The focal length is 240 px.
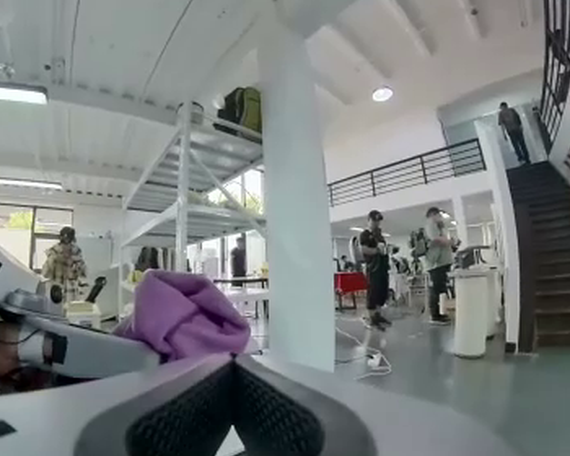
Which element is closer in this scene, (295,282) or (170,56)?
(295,282)

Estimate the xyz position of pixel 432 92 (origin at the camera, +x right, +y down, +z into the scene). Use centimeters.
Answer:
(387.2, -345.7, 561.7)

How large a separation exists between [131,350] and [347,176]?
25.305 ft

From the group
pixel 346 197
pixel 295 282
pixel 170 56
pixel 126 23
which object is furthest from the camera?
pixel 346 197

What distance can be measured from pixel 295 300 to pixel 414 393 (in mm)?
1185

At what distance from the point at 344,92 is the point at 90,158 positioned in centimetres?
636.4

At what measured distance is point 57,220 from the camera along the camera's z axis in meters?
4.047

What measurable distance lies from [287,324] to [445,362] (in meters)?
1.723

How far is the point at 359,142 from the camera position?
283.77 inches

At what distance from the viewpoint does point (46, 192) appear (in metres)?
3.824

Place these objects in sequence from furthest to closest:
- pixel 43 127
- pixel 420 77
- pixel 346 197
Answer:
1. pixel 346 197
2. pixel 420 77
3. pixel 43 127

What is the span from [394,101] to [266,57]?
6.368m

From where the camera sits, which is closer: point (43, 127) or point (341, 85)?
point (43, 127)

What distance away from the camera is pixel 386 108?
650.7 cm

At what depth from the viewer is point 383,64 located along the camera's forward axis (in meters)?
5.407

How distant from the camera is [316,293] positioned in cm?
111.7

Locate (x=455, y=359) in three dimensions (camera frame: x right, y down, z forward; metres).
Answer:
(1.546, 1.120, 1.857)

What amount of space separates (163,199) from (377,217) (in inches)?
105.53

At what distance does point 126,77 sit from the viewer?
1758mm

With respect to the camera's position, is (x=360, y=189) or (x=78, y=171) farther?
(x=360, y=189)

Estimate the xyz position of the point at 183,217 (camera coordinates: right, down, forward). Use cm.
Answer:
(-43.7, -4.9, 99.9)

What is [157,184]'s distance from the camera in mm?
1778

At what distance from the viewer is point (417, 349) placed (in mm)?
2228
